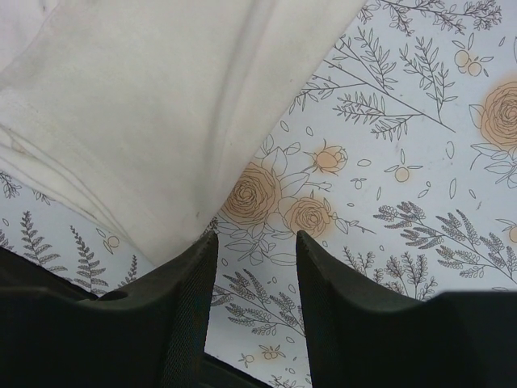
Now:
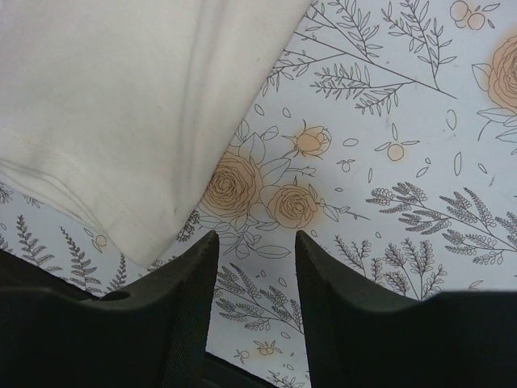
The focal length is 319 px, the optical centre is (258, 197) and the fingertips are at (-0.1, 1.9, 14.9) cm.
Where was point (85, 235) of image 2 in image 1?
[97, 235]
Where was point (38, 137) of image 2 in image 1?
[64, 129]
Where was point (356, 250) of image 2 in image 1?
[361, 260]
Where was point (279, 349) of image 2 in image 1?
[282, 353]
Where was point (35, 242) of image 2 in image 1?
[39, 240]
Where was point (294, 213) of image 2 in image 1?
[308, 224]
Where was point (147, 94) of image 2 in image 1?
[180, 100]
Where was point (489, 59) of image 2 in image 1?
[483, 101]
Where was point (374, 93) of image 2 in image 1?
[387, 121]
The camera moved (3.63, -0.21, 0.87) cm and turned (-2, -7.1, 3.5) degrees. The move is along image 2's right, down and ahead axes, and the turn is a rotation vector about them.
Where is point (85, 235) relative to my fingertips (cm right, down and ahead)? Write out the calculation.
Same point in image 1: (97, 235)
Lens distortion: small
With the camera's turn undone = (97, 235) rotated by (2, 7.1, -3.5) degrees = (146, 230)
Parallax in x = 146 - 85 = 61 px
Pixels from centre = 146 - 258 = -112 px
Depth = (focal length * move right - pixels from centre * move ahead) / parallax = (319 * 3.63 - (-112) * 0.87) / 61 = (1157.97 - (-97.44)) / 61 = 1255.41 / 61 = 20.6 cm
Right of the camera: about -11.3 cm
Down from the camera: about 2.5 cm
Offset = (right, down, depth) - fingertips = (-11.3, 2.5, 20.6) - (-0.1, 1.9, 14.9) = (-11.2, 0.6, 5.7) cm
Between the fingers? no
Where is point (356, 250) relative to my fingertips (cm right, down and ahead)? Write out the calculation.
Same point in image 1: (361, 260)
Lens distortion: small
With the camera's turn undone = (361, 260) rotated by (2, 7.1, -3.5) degrees = (409, 243)
Parallax in x = 409 - 356 = 53 px
Pixels from centre = 409 - 258 = 151 px
Depth = (focal length * move right - pixels from centre * move ahead) / parallax = (319 * 3.63 - 151 * 0.87) / 53 = (1157.97 - 131.37) / 53 = 1026.6 / 53 = 19.4 cm
Right of the camera = (x - centre x) * depth / focal length = (356 - 258) * 19.4 / 319 = 6.0 cm
Down from the camera = (y - centre y) * depth / focal length = (250 - 197) * 19.4 / 319 = 3.2 cm
Offset = (right, down, depth) - fingertips = (6.0, 3.2, 19.4) - (-0.1, 1.9, 14.9) = (6.1, 1.3, 4.5) cm
Between the fingers? no
